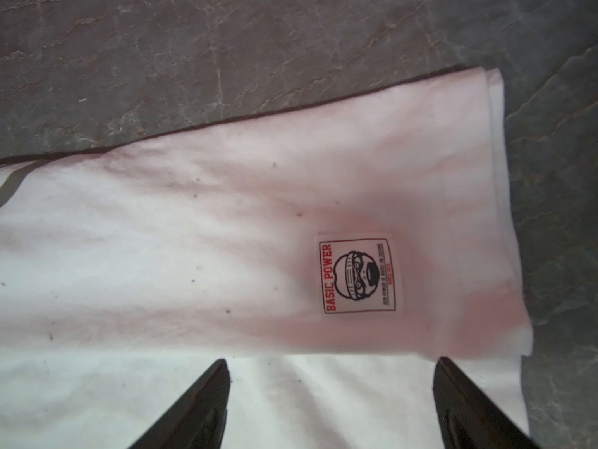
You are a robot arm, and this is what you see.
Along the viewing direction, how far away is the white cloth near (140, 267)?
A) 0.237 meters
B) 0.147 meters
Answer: B) 0.147 meters
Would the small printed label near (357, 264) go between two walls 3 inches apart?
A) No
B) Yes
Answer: B) Yes
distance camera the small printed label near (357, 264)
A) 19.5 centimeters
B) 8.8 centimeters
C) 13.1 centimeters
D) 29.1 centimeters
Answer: C) 13.1 centimeters
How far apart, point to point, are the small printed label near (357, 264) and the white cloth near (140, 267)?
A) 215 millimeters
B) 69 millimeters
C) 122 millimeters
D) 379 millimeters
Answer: C) 122 millimeters
